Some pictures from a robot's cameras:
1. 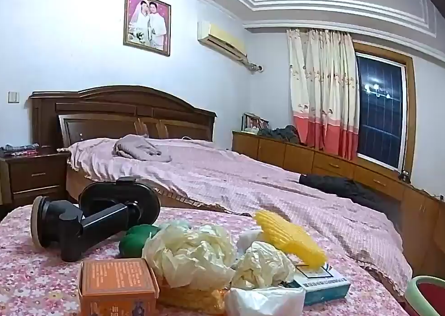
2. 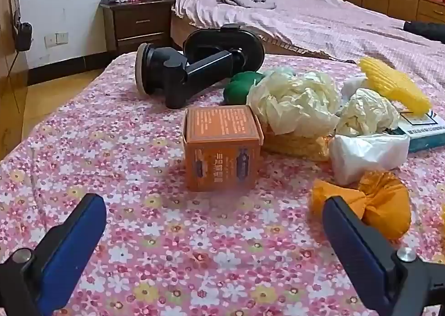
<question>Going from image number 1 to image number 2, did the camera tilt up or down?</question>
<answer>Down</answer>
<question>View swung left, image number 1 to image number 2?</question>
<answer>Yes</answer>
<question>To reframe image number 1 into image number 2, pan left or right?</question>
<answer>Left</answer>
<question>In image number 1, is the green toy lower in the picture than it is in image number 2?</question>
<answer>Yes</answer>
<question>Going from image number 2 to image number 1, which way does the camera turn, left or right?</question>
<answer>Right</answer>
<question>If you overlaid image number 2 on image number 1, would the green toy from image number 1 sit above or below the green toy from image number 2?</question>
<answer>Below</answer>
